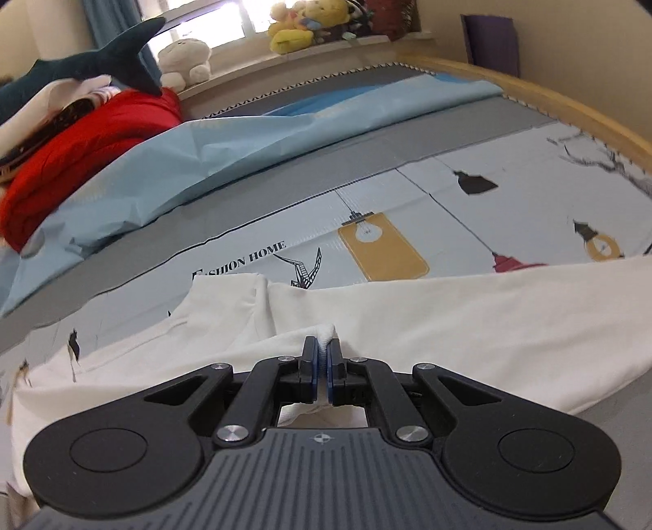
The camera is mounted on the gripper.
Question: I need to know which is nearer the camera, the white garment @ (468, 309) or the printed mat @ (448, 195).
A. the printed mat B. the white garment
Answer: B.

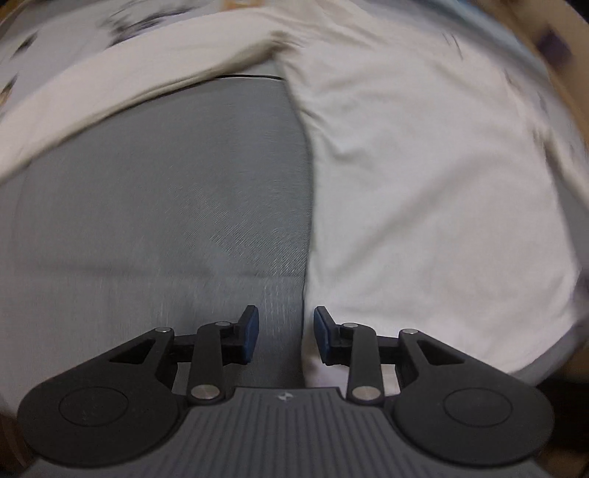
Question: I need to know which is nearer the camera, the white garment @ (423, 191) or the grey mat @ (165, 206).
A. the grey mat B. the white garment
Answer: A.

